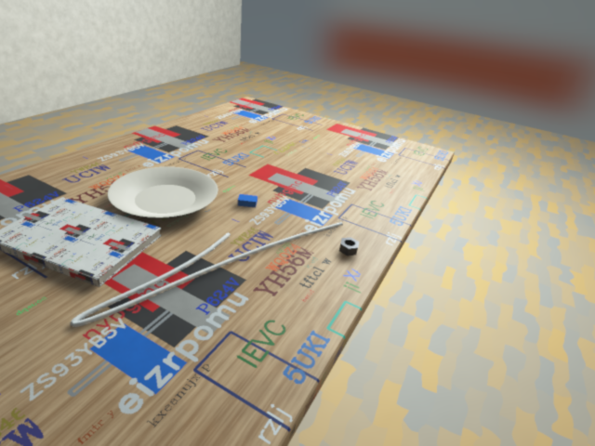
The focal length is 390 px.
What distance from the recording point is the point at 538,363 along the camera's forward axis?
1.44 m

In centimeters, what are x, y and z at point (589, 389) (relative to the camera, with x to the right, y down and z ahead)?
(102.3, 58.4, 137.2)

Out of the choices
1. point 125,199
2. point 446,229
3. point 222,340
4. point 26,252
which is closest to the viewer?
point 222,340

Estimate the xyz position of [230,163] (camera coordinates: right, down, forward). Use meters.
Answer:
(-0.135, -0.118, 0.769)

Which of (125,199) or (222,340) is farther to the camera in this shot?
(125,199)

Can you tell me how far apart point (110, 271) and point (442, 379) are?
123.1cm

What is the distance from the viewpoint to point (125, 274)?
0.47 meters

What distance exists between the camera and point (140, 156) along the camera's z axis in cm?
75.4

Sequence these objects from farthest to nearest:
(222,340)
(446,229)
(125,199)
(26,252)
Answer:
(446,229), (125,199), (26,252), (222,340)

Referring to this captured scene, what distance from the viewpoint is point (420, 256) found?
1933mm

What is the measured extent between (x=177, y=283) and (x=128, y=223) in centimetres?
14.1

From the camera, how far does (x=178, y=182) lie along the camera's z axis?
2.193 ft

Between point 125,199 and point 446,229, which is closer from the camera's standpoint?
point 125,199

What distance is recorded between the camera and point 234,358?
1.278 feet

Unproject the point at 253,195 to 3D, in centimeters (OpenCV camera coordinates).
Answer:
(-7.5, -4.6, 64.9)

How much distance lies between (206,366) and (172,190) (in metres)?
0.35

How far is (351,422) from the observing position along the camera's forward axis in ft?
3.84

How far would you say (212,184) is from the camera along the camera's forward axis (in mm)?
650

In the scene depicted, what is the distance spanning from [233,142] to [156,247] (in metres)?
0.41

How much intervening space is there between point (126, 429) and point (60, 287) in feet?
0.67

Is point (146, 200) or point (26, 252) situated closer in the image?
point (26, 252)

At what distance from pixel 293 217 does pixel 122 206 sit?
0.26 meters

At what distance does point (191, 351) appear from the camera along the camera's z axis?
390 millimetres
